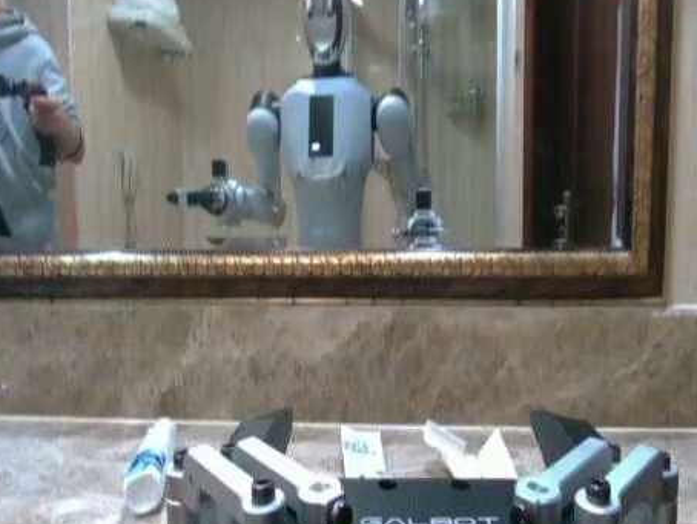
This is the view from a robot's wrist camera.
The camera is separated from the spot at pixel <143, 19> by 2.21 m.
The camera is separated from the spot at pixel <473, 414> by 0.66 m.
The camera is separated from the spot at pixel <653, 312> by 0.62 m.
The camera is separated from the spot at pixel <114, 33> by 2.21 m.
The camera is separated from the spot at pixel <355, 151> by 1.40 m.
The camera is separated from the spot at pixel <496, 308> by 0.65 m.
